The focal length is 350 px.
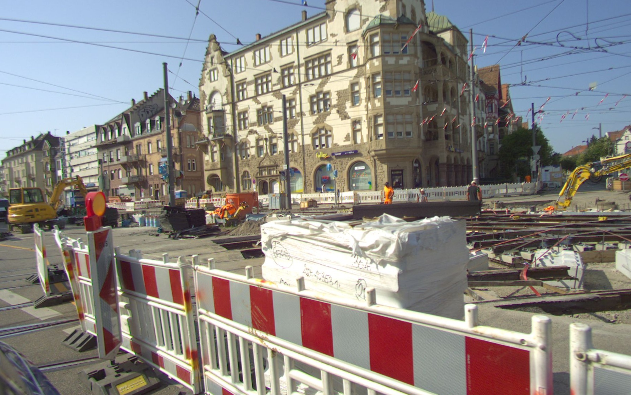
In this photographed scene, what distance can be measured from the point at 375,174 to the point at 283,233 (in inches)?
833

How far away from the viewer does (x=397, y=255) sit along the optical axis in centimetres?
960

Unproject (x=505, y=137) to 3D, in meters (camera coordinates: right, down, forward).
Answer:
(34.52, -10.66, 64.85)

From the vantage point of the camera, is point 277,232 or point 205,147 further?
point 205,147

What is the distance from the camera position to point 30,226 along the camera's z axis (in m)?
19.7

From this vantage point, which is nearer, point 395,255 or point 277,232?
point 395,255

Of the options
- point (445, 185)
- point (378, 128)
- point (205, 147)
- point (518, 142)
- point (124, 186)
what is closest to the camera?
point (378, 128)

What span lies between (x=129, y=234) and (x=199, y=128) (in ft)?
130

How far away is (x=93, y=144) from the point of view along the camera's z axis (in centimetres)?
7101

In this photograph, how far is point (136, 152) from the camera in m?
60.6

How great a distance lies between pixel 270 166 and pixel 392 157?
15168mm

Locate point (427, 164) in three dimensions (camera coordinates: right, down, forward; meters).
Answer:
(11.34, -3.22, 35.97)

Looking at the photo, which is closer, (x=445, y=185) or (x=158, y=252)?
(x=158, y=252)

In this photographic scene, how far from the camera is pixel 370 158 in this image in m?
33.1

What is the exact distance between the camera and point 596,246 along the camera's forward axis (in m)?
8.80

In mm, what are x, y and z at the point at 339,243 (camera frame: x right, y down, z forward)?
(848, 1581, 12620)

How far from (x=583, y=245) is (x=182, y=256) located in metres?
10.3

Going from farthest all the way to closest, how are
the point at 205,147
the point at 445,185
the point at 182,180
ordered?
the point at 205,147 → the point at 445,185 → the point at 182,180

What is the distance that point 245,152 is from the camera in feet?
144

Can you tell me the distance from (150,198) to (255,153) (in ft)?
87.0

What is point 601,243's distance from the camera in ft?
29.3

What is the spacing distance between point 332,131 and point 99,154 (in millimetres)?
55229

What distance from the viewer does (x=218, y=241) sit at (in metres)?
12.9
